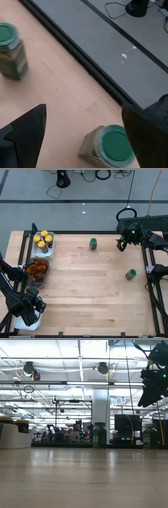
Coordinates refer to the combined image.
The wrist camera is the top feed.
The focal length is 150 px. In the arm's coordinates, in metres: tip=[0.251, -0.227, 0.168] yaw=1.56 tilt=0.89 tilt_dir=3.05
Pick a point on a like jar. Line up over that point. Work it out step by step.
Like jar: pixel (108, 146)
Going straight down, the gripper lands at: (64, 146)
Error right in the image ≈ 0.040 m
Error up in the image ≈ -0.015 m
Image right, in the arm's axes = (cos(yaw), sin(yaw)) = (cos(1.56), sin(1.56)) = (0.011, 1.000)
Image up, in the arm's axes = (-sin(yaw), cos(yaw)) = (-1.000, 0.011)
Move = error right × image right + error up × image up = 0.040 × (0.011, 1.000) + (-0.015) × (-1.000, 0.011) = (0.015, 0.040) m
New position = tip + move = (0.251, -0.227) + (0.015, 0.040) = (0.266, -0.187) m
Distance to move = √(0.015² + 0.040²) = 0.043 m
Already lined up (within 0.02 m)? 0.043 ≥ 0.02, so no
